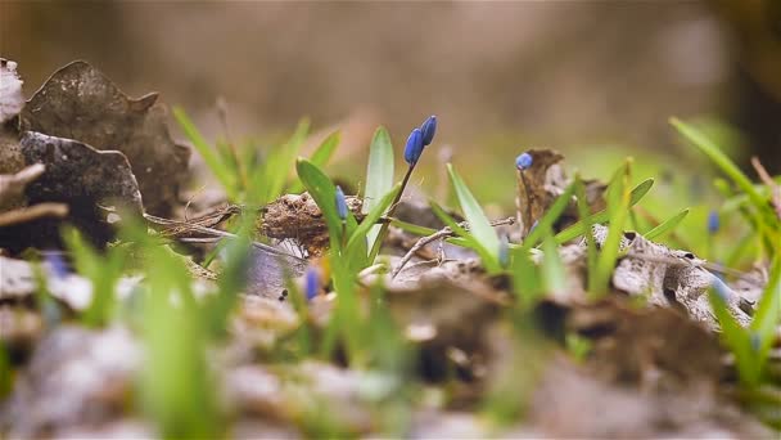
Q1. What does the small stick at [437, 237] measure across?
A1. About 0.2 centimeters.

